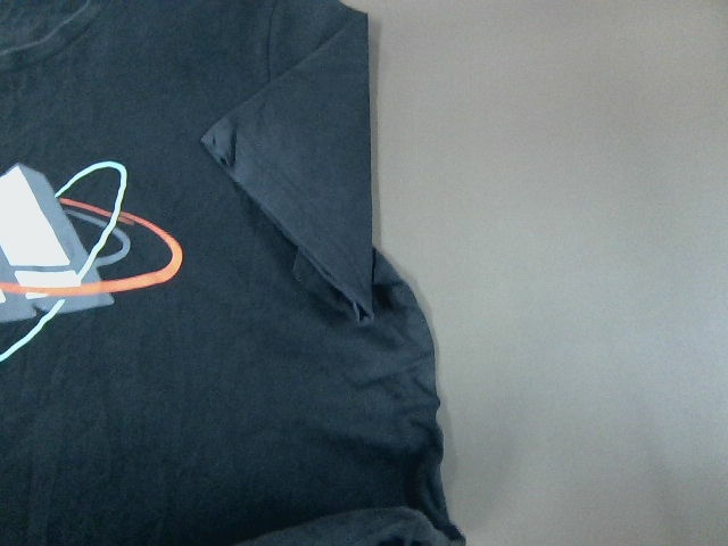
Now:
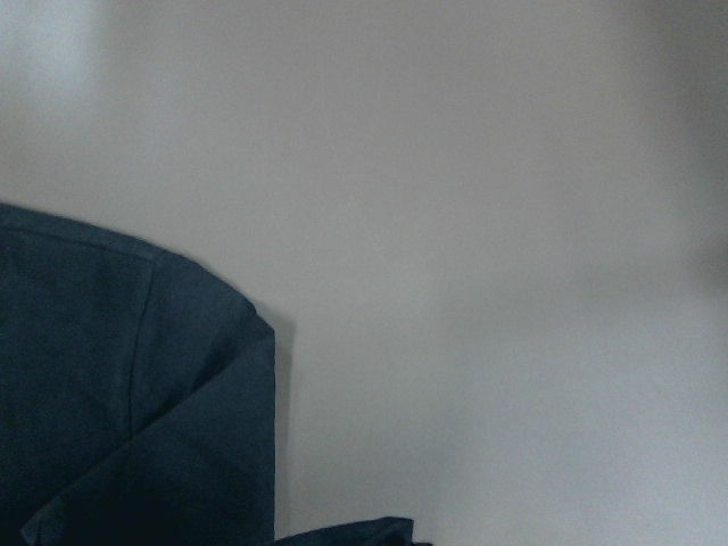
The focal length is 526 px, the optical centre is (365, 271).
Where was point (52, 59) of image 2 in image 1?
out of view
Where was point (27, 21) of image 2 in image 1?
out of view
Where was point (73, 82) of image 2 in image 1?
out of view
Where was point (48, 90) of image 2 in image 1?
out of view
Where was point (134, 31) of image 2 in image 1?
out of view
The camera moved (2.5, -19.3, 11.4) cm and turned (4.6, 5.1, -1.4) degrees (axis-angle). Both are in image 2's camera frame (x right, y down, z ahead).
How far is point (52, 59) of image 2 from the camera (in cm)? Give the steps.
Same point in image 1: out of view, so can't triangulate
Depth ≈ 37.3 cm
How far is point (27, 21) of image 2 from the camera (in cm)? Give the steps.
Same point in image 1: out of view, so can't triangulate
Depth ≈ 37.7 cm
